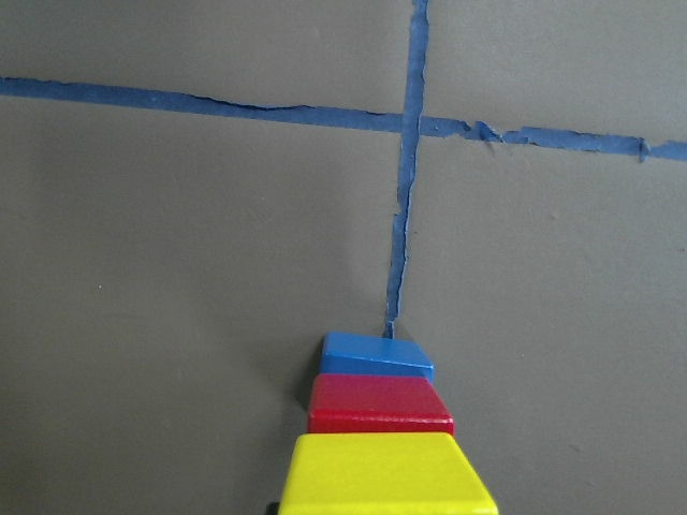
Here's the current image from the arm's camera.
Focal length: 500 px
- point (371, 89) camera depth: 26.1cm
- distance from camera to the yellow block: 13.9cm
